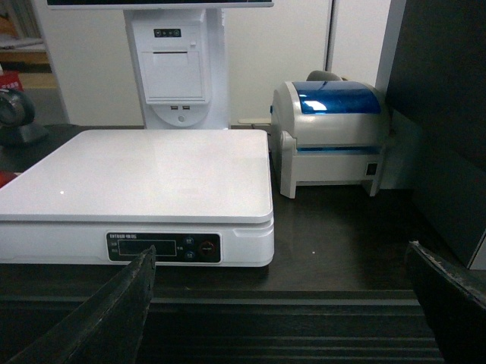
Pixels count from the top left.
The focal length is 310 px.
is the gripper right of the white printer at (329, 124)
(1) No
(2) Yes
(1)
Estimate how much forward motion is left before the fingertips draw even with the white printer at (329, 124).
(1) 182 millimetres
(2) 383 millimetres
(2)
